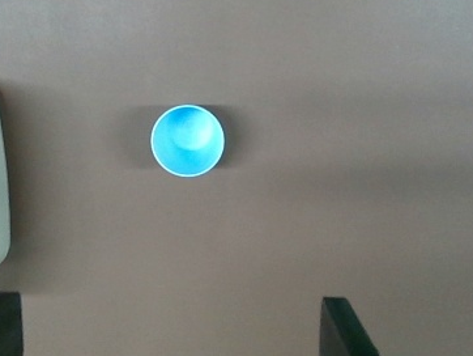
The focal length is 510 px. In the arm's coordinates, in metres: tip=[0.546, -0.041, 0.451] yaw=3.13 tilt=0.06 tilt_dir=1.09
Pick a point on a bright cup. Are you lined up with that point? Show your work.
Bright cup: at (187, 136)
Going straight down, the gripper lands at: (205, 132)
Gap right in the picture ≈ -0.022 m
Gap up in the picture ≈ -0.005 m
Picture right, in the arm's axes = (cos(yaw), sin(yaw)) = (cos(3.13), sin(3.13)) = (-1.000, 0.012)
Picture up, in the arm's axes = (-sin(yaw), cos(yaw)) = (-0.012, -1.000)
Move = gap right * picture right + gap up * picture up = -0.022 * (-1.000, 0.012) + (-0.005) * (-0.012, -1.000) = (0.022, 0.005) m
Goal = tip + move = (0.546, -0.041) + (0.022, 0.005) = (0.568, -0.036) m
Distance to move = sqrt(0.022^2 + 0.005^2) = 0.023 m
Lined up (within 0.02 m)? 0.023 >= 0.02, so no
